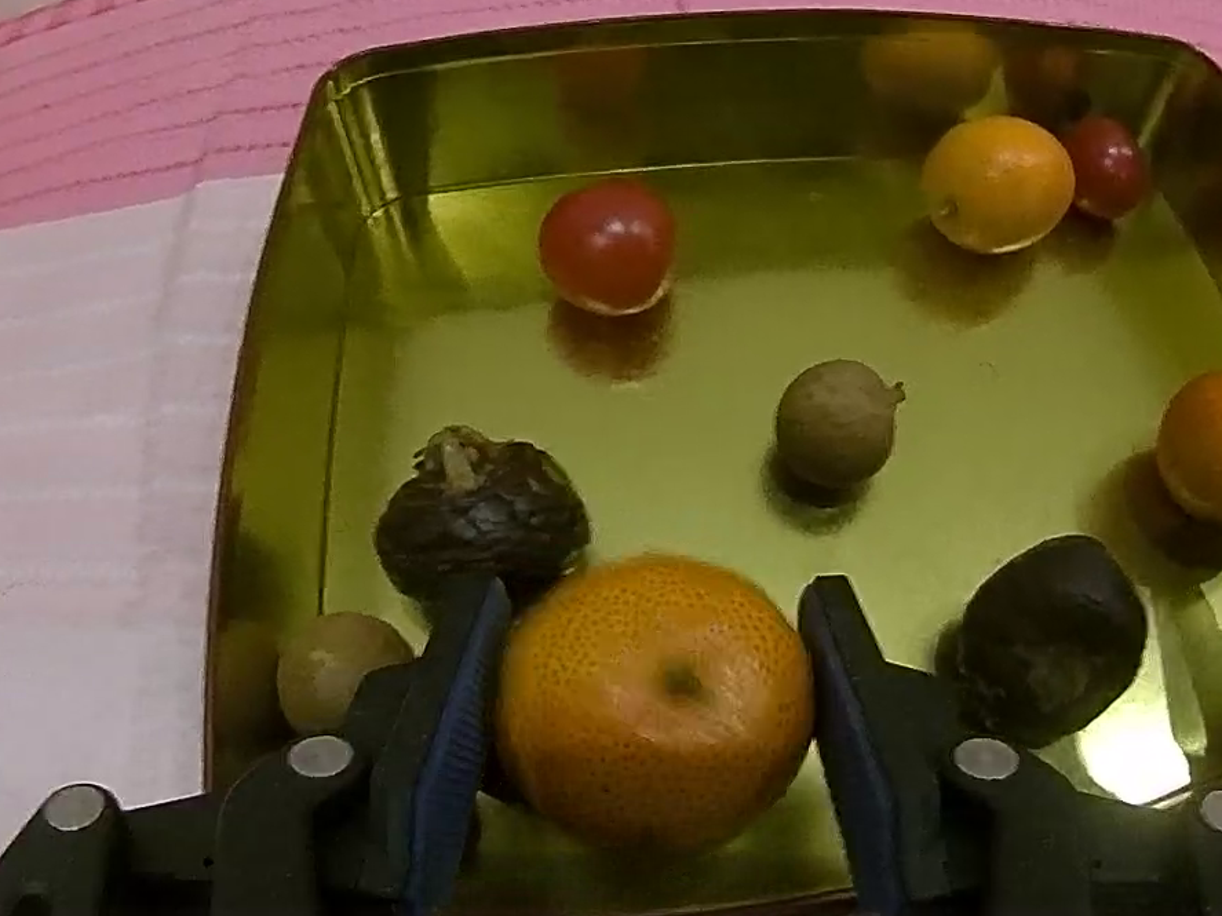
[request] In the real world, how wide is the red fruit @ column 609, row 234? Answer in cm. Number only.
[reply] 2.9
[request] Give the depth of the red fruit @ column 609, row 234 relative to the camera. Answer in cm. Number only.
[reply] 17.6
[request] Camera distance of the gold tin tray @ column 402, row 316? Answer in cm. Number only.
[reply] 19.5
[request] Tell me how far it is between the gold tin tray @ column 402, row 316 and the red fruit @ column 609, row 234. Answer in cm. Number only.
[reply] 5.6
